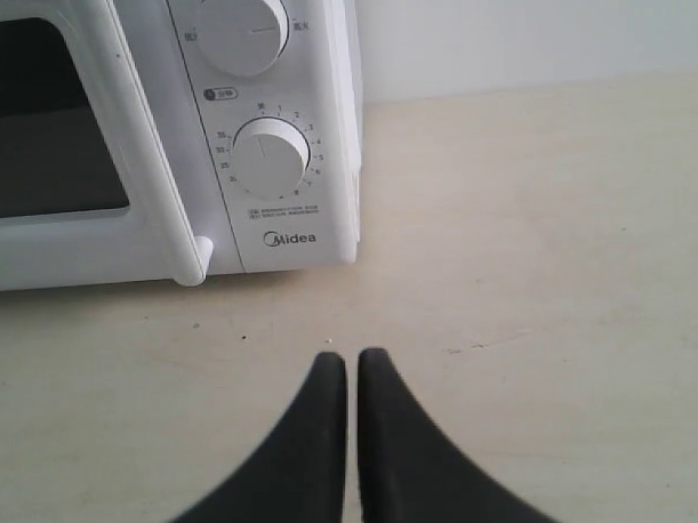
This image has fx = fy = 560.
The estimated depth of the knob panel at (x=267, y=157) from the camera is 33 centimeters.
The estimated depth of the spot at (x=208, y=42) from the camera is 29 centimeters.
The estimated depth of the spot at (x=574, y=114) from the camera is 58 centimeters.
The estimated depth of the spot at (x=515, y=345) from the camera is 35 centimeters.
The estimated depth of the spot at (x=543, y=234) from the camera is 43 centimeters.
